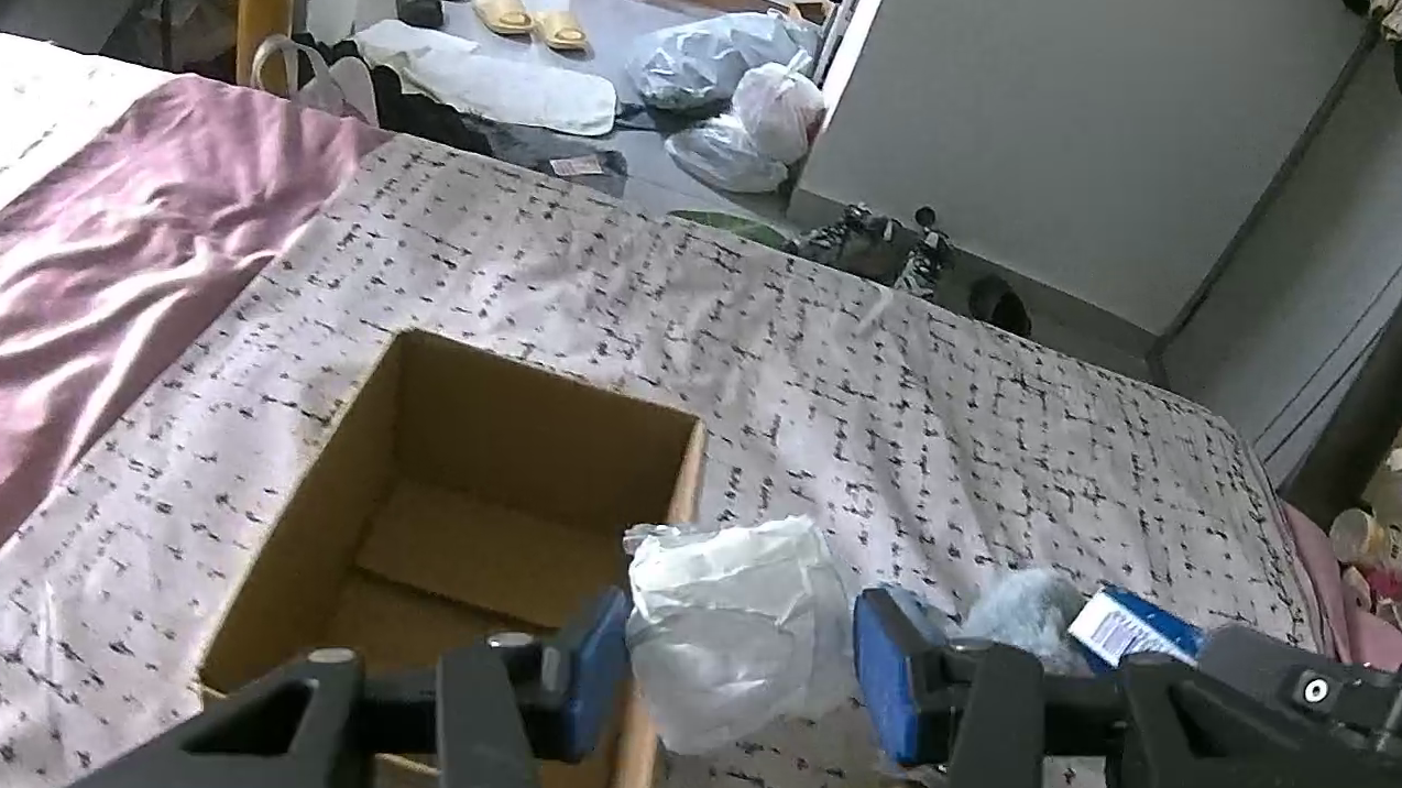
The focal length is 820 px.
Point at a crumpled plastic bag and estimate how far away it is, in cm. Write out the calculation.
Location: (733, 635)
Endpoints: (733, 527), (750, 737)
Apparent size = sqrt((750 - 733)^2 + (737 - 527)^2) = 211 px
True size: about 3.7 cm
Depth = focal length * true size / apparent size = 820 * 3.7 / 211 = 14.4 cm
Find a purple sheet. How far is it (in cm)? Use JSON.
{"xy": [73, 294], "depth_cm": 40.1}
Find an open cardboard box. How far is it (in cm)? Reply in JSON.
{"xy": [447, 514], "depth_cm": 38.6}
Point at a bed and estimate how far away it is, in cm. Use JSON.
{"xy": [975, 382], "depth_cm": 62.3}
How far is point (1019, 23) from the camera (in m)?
1.294
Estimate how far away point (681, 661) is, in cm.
13.3
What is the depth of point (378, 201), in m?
0.549
